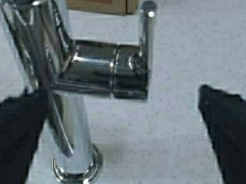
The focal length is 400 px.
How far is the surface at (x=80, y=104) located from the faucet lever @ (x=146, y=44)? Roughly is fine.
Around 10 cm.

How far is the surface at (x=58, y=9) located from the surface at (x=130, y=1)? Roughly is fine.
Around 31 cm.

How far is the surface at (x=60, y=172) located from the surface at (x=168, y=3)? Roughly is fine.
Around 28 cm.

